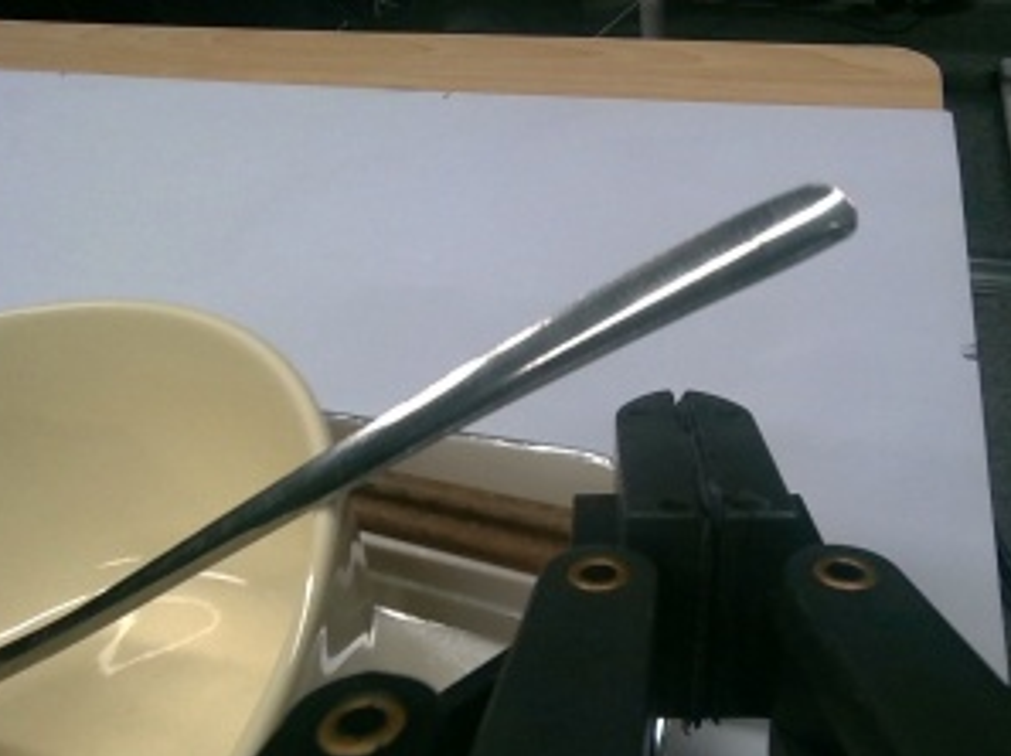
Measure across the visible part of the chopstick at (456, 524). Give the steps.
Real size ≈ 1.4 cm
Opposite edges: (451, 551), (465, 488)
Size in pixels = √((465 - 451)² + (551 - 488)²) = 65 px
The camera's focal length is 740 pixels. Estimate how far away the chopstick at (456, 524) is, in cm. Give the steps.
Distance = focal length × real size / size in pixels = 740 × 1.4 / 65 = 15.9 cm
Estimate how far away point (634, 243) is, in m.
0.24
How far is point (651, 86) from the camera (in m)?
0.34
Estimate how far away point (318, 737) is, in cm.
5.5
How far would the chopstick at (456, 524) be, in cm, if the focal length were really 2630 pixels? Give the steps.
Distance = focal length × real size / size in pixels = 2630 × 1.4 / 65 = 56.6 cm
